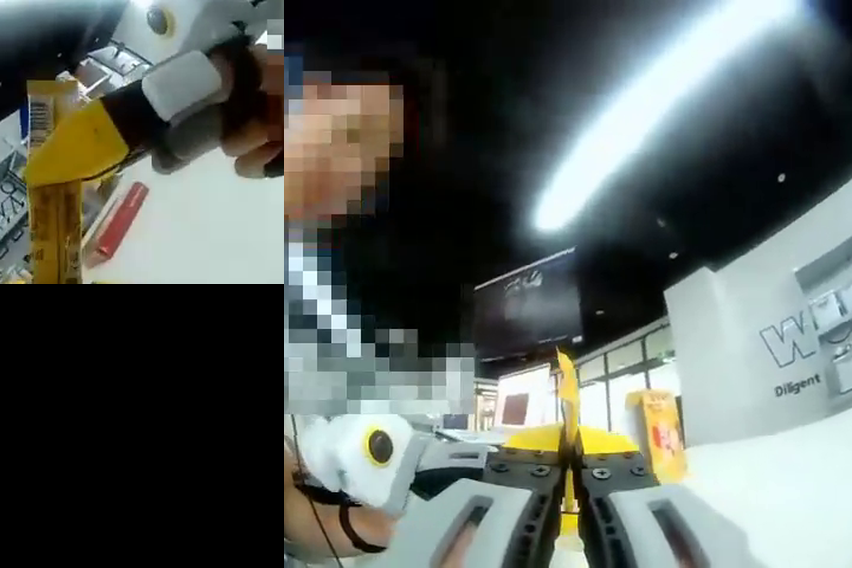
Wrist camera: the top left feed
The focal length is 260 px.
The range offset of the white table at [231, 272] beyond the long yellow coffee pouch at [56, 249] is 0.10 metres.
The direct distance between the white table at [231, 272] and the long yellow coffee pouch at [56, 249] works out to 0.17 metres.
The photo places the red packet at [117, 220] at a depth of 0.62 metres.
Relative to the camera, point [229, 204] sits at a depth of 0.29 metres.
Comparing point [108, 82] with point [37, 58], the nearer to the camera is point [37, 58].
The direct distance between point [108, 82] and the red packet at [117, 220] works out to 4.37 metres.
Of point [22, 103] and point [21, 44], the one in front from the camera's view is point [21, 44].
